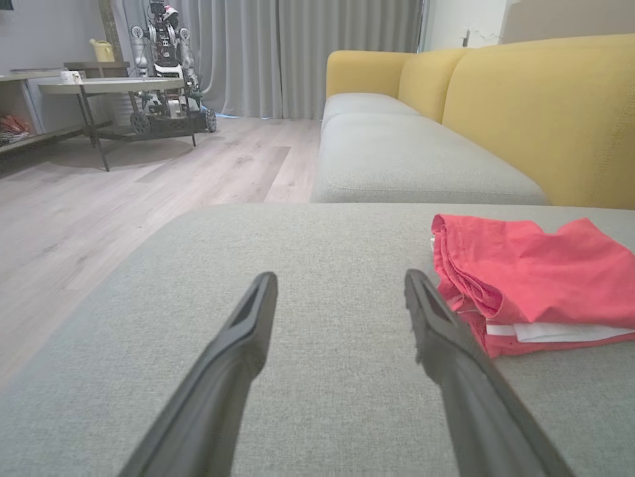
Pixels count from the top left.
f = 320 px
Tell me the distance from the viewpoint to pixel (18, 88). Use feet.
6.3 ft
Pixel (346, 91) and pixel (604, 285): distance, in feet?
9.3 ft
Pixel (589, 164) or pixel (292, 86): which one is farther away from the camera?
Pixel (292, 86)
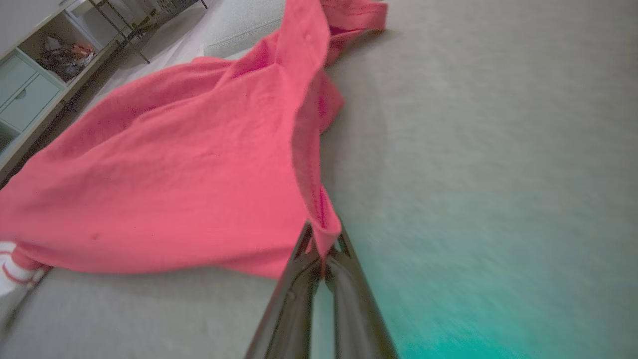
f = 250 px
Tell me the distance from the viewpoint to pixel (88, 282). Use feet.
0.5 ft
Pixel (538, 278) and pixel (222, 270): distance, in feet?
0.4 ft
Pixel (222, 270) or pixel (537, 306): which one is farther away from the camera?
Pixel (222, 270)
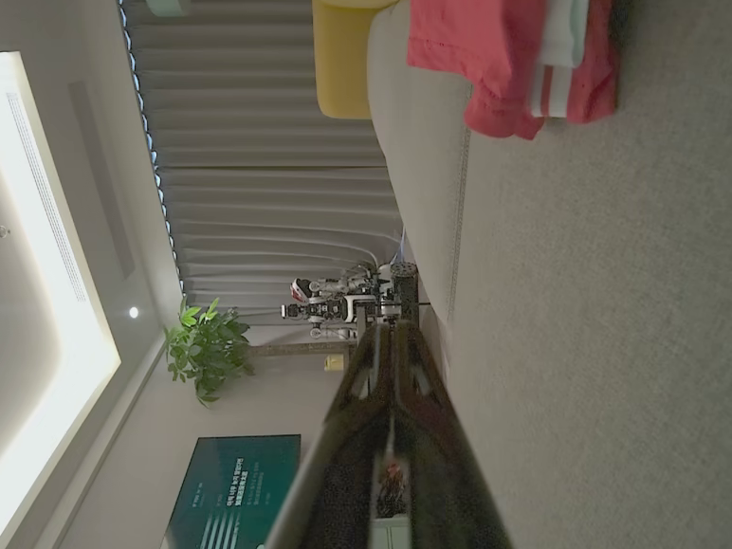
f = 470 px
Tell me the distance from the viewpoint to pixel (35, 362). Use feet.
10.2 ft
Pixel (196, 289) and pixel (72, 408): distance, in feet?
5.1 ft
Pixel (196, 289) or pixel (72, 408): which one is farther away from the camera?
Pixel (196, 289)
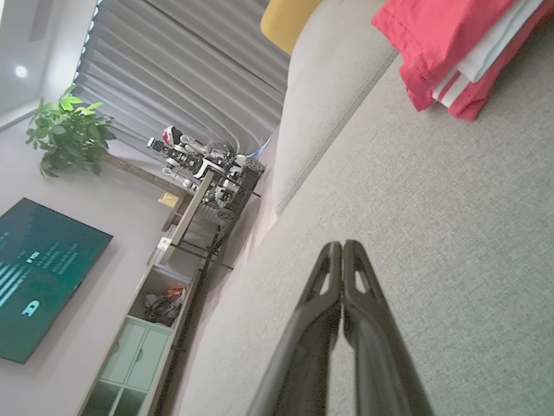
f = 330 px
Tell me the distance from the viewpoint to pixel (183, 364). Use feet.
8.1 ft
Pixel (52, 282) and pixel (183, 364): distance, in feet?
3.7 ft
Pixel (150, 396) or pixel (111, 49): which one is farther away from the camera?
Pixel (111, 49)
